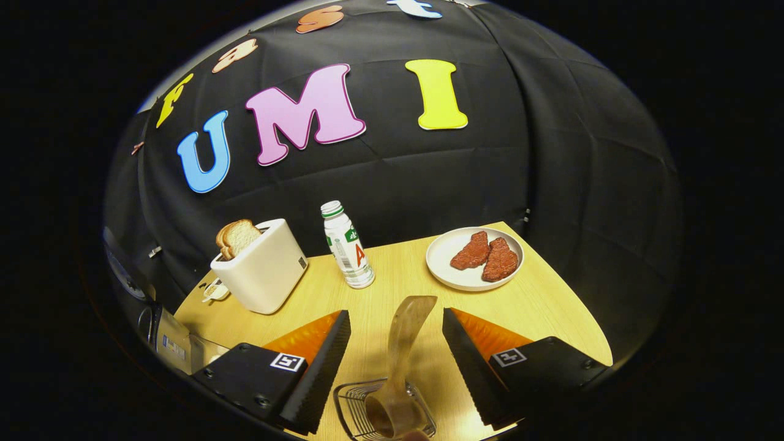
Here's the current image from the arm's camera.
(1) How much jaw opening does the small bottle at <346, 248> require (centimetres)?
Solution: 5.7 cm
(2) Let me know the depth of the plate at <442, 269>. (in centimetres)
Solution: 37.5 cm
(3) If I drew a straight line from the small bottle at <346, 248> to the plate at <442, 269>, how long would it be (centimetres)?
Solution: 18.9 cm
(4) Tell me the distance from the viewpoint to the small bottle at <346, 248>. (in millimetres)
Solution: 345 mm
